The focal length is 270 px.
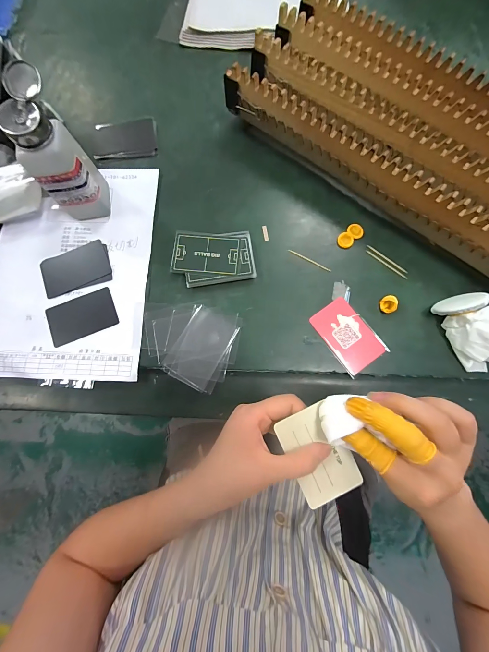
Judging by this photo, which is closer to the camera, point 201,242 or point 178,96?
point 201,242

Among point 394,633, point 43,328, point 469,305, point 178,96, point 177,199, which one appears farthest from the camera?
point 178,96

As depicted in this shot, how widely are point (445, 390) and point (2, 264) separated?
58.6 centimetres

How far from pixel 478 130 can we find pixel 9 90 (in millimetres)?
497

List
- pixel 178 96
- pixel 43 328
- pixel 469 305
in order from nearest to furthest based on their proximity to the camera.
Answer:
pixel 469 305 < pixel 43 328 < pixel 178 96

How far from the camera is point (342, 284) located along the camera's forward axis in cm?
34.7

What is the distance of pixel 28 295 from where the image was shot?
34.1 cm

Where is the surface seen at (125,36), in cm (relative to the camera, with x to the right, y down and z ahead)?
(-19.4, -47.2, 43.8)

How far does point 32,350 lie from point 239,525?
1.004ft

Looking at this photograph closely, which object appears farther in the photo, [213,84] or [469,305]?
[213,84]

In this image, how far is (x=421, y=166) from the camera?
32.9cm

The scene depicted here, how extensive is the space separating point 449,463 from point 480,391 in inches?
7.69

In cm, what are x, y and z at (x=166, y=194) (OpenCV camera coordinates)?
(-10.7, -18.2, 37.1)

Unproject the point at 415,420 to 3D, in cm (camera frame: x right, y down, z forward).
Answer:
(12.4, 6.9, 19.5)

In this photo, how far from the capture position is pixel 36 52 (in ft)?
1.39

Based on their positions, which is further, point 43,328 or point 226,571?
point 43,328

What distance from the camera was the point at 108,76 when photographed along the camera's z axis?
1.372ft

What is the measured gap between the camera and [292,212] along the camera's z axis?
369 mm

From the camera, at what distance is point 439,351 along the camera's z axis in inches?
12.91

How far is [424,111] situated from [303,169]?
15.2 centimetres

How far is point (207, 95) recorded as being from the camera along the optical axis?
16.27 inches

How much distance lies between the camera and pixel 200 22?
0.43 meters

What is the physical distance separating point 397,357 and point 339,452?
156 mm
